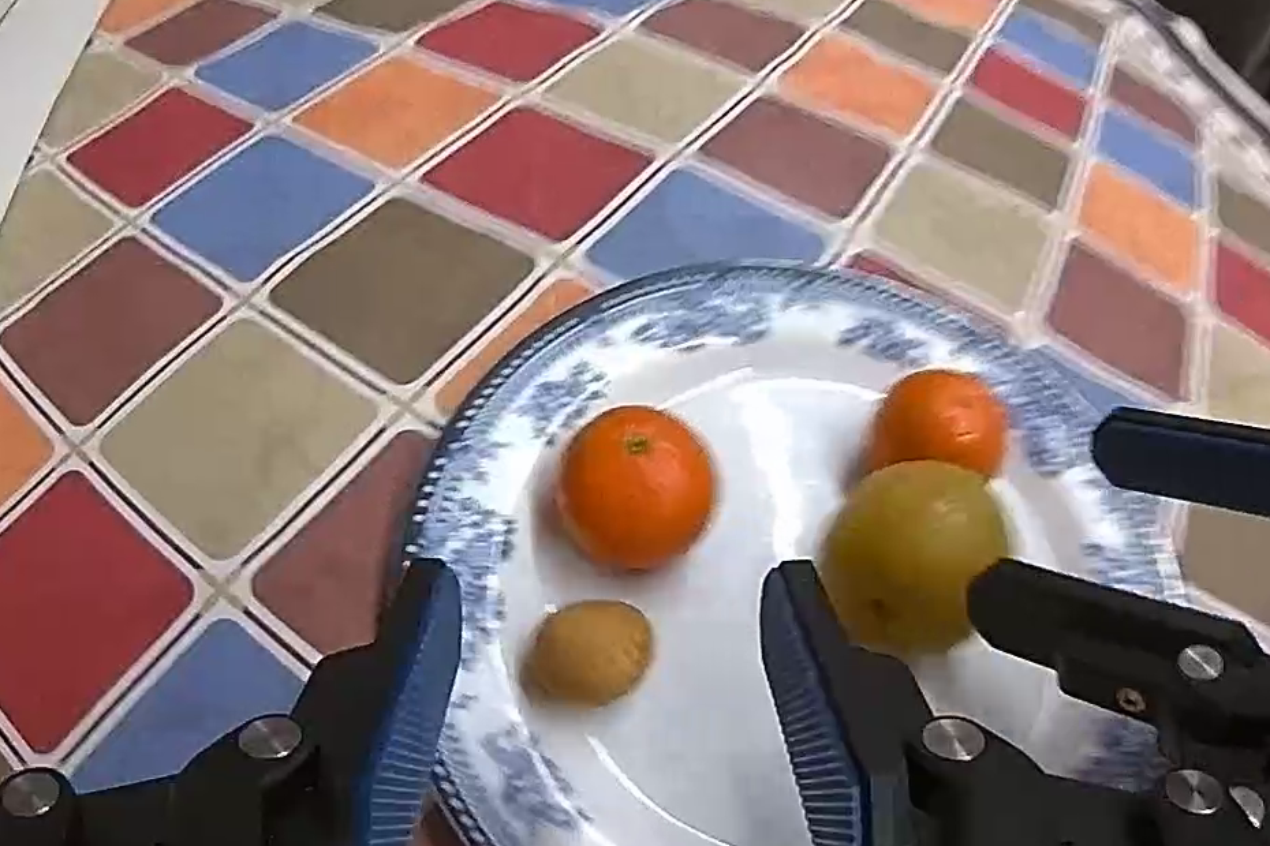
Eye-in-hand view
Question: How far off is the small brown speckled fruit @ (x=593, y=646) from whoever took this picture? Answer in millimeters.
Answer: 174 mm

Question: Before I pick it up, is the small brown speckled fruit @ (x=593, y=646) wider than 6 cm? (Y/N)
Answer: N

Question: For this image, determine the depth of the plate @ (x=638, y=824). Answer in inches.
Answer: 6.6 in

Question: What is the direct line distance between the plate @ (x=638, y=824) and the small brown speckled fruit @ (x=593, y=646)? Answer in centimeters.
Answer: 4.3 cm

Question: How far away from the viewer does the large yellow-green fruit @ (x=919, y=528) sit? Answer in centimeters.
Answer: 17.6 cm

